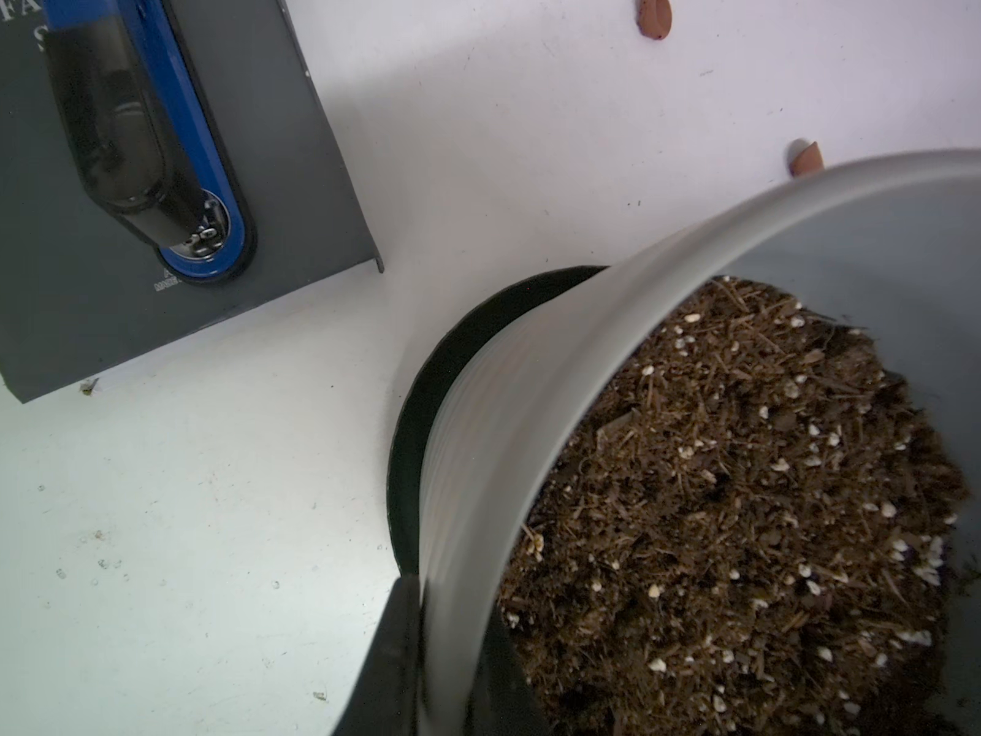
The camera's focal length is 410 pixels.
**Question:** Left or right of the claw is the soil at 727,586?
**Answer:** Right.

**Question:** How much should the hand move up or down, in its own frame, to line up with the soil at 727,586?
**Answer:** Down by 2.3 in.

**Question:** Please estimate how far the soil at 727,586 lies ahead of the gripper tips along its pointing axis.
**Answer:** ~1.8 in.

